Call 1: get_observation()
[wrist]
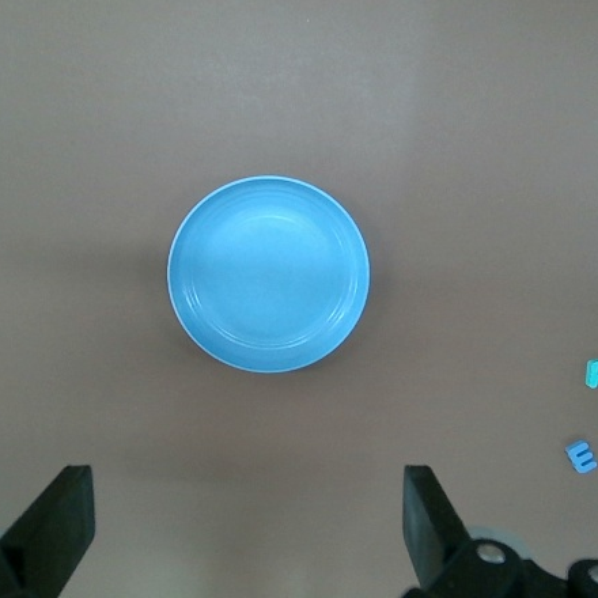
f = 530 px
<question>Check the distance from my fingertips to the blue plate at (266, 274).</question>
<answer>I estimate 376 mm.</answer>
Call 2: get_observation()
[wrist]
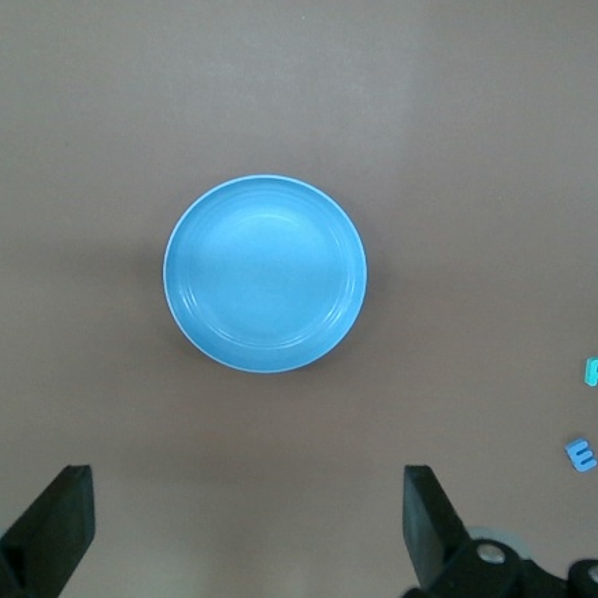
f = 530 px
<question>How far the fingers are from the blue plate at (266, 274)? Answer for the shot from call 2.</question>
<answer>Looks like 374 mm.</answer>
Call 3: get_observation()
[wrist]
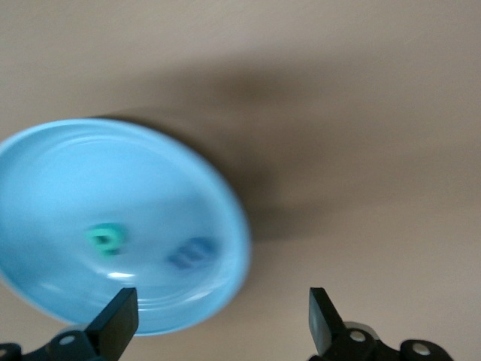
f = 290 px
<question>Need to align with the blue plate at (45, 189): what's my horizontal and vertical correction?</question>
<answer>You'd go 138 mm to the left and 53 mm up.</answer>
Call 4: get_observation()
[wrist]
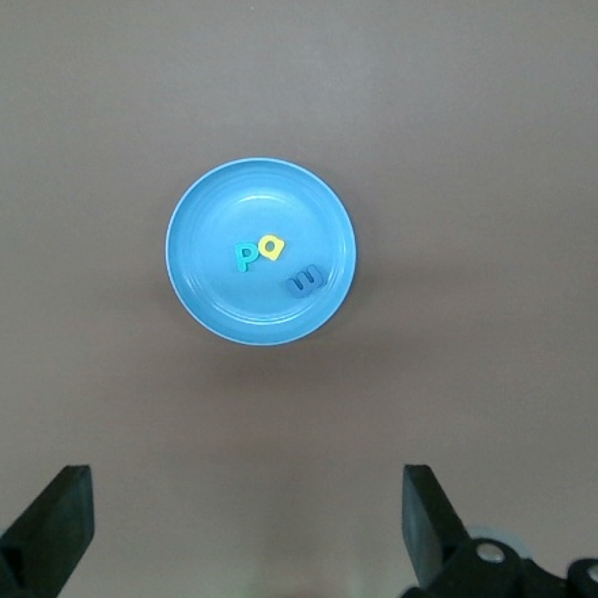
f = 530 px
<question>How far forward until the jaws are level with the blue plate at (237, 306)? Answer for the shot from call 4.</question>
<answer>Roughly 412 mm.</answer>
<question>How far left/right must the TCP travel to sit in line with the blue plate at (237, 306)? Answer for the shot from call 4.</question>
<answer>It comes to 40 mm to the left.</answer>
